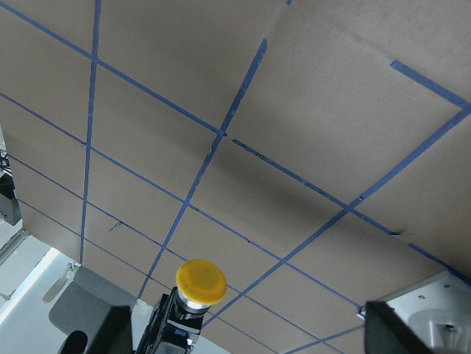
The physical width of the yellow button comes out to 47 mm.
